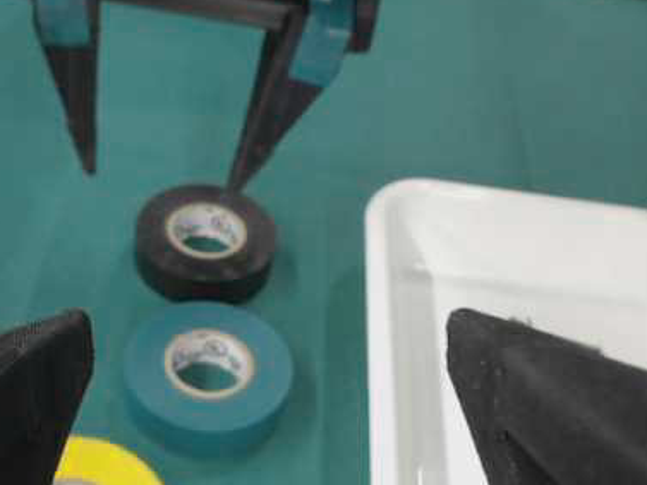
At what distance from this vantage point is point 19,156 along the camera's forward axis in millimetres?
549

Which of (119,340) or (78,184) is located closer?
(119,340)

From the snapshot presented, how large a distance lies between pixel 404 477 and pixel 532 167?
0.261 meters

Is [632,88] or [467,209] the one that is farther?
[632,88]

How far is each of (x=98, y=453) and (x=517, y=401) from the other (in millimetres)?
313

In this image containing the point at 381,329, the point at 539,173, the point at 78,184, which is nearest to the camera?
the point at 381,329

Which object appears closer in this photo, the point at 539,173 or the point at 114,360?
the point at 114,360

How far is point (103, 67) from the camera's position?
2.017ft

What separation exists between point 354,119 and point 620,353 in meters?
0.198

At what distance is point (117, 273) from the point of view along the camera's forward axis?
0.504m

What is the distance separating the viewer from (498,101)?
0.659m

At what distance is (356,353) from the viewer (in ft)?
1.622

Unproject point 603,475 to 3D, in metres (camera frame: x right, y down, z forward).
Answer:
(0.025, 0.021, 0.099)

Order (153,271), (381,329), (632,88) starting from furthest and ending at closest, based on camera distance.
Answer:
(632,88) → (153,271) → (381,329)

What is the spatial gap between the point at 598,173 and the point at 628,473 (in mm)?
552

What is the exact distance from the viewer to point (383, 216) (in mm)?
497

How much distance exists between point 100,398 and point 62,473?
5.3 cm

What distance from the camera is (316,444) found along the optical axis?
17.89 inches

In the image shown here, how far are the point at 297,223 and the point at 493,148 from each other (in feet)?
0.452

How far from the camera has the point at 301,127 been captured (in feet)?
1.989

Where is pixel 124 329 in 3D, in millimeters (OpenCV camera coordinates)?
(-86, 38, 480)

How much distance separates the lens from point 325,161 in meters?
0.589

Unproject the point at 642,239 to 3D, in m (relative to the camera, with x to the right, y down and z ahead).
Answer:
(0.153, -0.002, 0.537)
